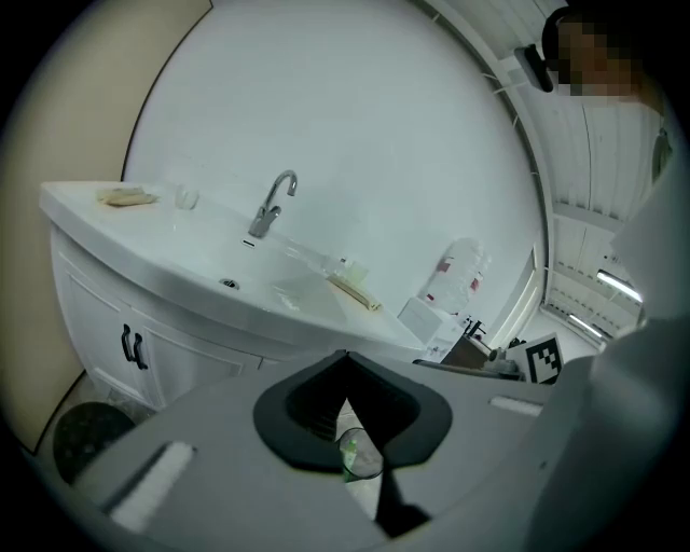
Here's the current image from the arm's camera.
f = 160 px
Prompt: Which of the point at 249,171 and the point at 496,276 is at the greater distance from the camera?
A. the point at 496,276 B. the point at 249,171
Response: A.

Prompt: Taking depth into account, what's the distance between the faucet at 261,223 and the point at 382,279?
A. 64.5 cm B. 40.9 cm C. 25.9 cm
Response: A.

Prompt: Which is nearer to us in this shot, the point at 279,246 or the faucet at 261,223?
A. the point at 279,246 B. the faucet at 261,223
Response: B.

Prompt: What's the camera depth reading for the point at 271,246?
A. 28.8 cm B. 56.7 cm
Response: B.

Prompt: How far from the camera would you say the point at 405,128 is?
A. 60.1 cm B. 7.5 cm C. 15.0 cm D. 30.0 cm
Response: A.

